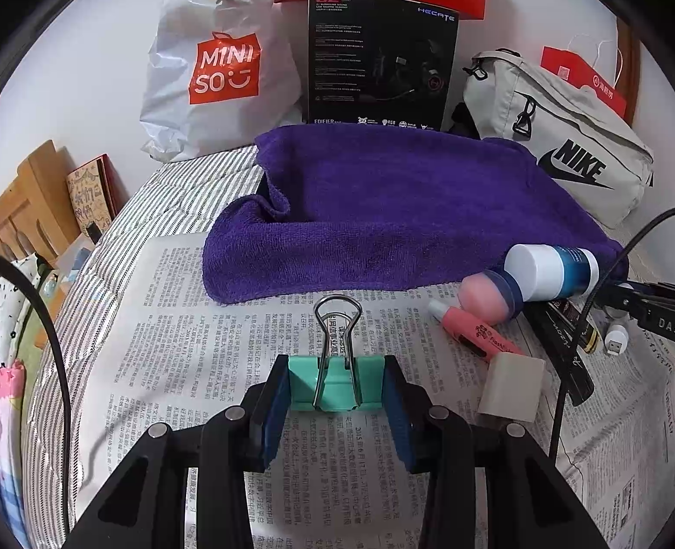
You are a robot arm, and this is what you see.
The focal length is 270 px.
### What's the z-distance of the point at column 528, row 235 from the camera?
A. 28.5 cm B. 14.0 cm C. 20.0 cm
C

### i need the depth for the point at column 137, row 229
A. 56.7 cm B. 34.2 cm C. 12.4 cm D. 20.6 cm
D

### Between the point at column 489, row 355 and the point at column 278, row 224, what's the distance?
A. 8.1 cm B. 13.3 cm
B

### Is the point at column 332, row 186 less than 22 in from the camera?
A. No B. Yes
B

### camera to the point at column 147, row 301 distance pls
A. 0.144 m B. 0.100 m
A

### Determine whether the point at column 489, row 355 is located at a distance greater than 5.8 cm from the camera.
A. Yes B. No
A

